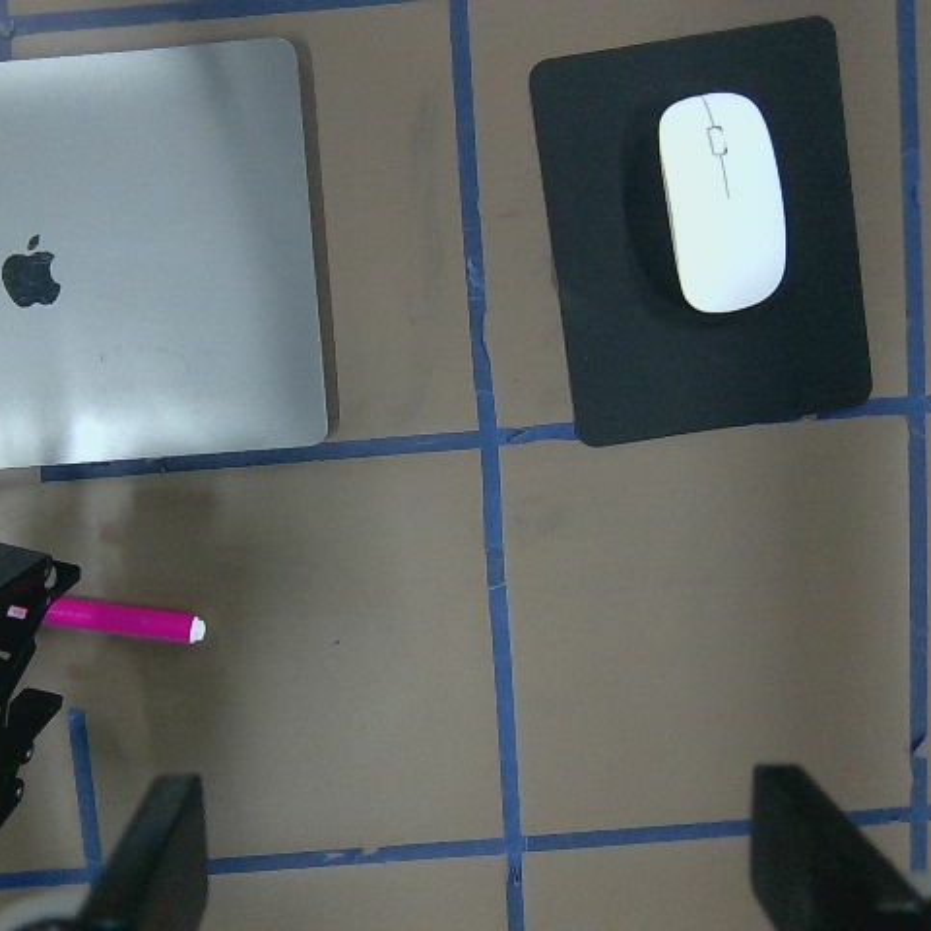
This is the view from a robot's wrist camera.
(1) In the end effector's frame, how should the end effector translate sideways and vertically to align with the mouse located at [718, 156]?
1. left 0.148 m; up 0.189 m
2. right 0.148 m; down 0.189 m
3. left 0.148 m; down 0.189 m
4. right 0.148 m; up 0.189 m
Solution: 4
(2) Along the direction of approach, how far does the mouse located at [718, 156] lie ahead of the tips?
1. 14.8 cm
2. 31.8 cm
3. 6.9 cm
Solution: 2
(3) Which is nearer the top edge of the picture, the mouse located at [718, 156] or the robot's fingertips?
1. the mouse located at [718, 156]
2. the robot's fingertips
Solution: 1
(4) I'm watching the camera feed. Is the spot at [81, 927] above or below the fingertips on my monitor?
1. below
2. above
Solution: 1
